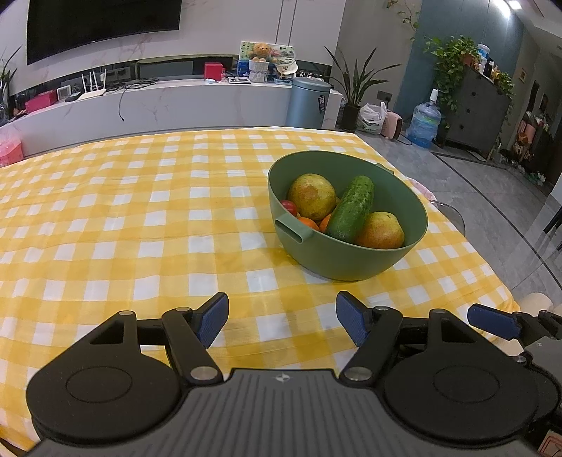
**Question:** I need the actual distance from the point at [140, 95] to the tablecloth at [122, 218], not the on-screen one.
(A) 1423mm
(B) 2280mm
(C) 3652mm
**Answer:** (A) 1423mm

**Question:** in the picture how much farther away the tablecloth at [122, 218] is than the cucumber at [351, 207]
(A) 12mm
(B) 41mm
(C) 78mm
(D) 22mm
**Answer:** (B) 41mm

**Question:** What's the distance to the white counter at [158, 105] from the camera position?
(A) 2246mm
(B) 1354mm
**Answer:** (B) 1354mm

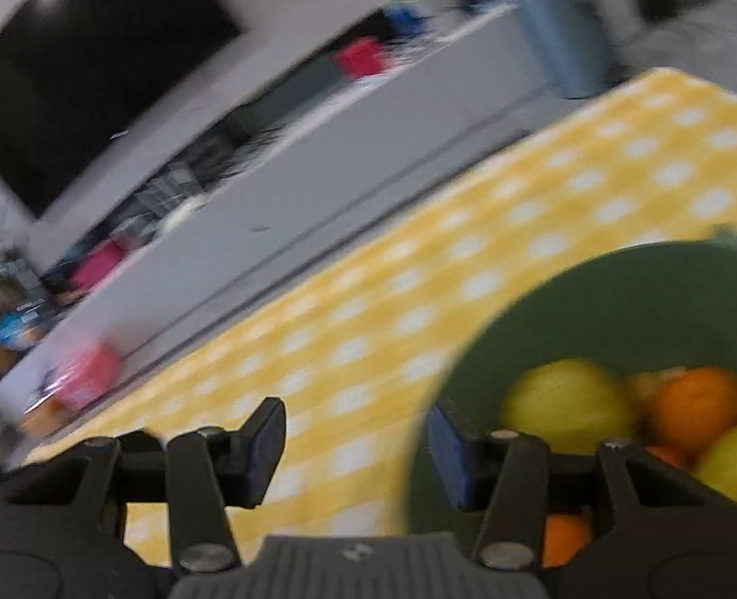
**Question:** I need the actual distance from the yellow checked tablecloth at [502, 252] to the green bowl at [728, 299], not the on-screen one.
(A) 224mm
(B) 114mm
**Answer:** (A) 224mm

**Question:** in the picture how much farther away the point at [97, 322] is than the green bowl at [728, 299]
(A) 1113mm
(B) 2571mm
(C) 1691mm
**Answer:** (C) 1691mm

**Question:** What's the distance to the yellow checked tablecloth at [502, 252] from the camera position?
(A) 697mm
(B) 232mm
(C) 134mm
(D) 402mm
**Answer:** (D) 402mm

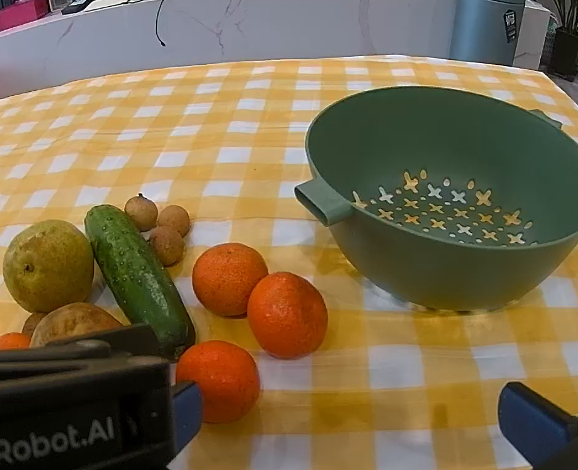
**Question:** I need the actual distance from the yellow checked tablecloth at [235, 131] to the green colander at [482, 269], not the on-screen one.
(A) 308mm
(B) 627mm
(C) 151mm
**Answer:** (A) 308mm

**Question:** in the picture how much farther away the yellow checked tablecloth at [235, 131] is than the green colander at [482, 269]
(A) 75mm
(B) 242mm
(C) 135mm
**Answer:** (B) 242mm

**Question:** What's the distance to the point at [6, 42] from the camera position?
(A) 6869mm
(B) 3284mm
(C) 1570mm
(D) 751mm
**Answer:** (C) 1570mm

